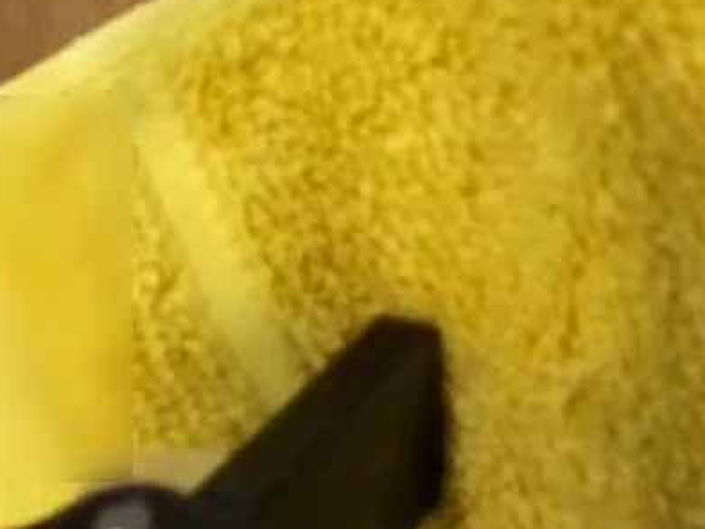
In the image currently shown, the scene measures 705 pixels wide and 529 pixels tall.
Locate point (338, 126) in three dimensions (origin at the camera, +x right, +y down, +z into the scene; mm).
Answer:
(-1, -16, 149)

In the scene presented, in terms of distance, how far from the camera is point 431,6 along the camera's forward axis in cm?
14.4

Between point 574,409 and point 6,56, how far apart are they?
0.272ft

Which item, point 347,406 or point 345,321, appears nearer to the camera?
point 347,406

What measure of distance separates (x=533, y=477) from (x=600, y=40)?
5.0 centimetres

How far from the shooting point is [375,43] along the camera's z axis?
146mm

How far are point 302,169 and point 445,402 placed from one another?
0.031 m

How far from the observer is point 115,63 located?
0.158 meters

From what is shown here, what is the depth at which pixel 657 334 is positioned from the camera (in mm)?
144

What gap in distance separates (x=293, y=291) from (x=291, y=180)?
0.51 inches

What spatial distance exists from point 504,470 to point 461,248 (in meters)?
0.026

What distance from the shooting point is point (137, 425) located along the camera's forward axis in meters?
0.165

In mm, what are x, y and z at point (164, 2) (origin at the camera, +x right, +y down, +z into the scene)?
(-22, -31, 155)

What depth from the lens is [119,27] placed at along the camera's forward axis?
0.517ft

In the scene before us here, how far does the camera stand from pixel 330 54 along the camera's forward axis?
0.487 ft

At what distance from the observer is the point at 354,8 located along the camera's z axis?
0.481 feet

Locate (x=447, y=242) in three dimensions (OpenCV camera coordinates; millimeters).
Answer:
(11, -2, 147)

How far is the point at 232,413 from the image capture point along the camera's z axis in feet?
0.525

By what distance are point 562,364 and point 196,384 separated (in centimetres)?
4.4
